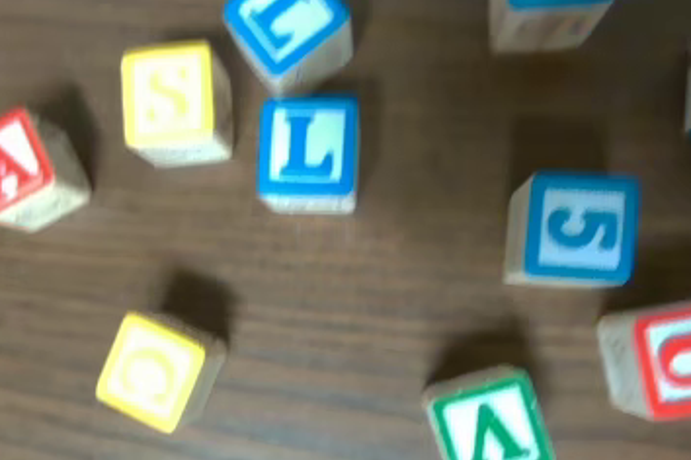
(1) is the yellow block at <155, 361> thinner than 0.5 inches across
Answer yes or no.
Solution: no
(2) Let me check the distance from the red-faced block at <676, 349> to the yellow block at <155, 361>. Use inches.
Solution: The distance is about 6.1 inches.
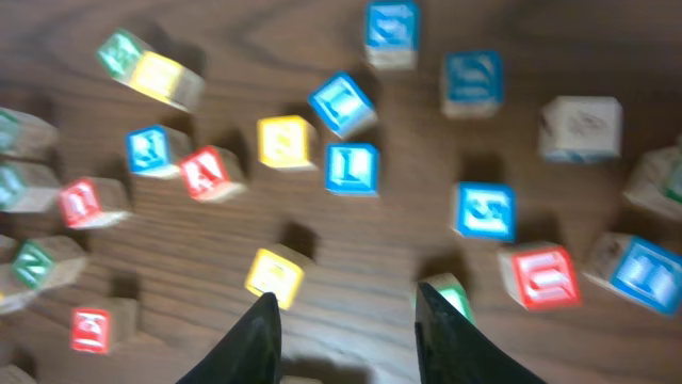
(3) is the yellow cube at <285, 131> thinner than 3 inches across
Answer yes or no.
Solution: yes
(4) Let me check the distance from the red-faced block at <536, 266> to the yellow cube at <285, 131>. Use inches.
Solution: The distance is about 6.7 inches.
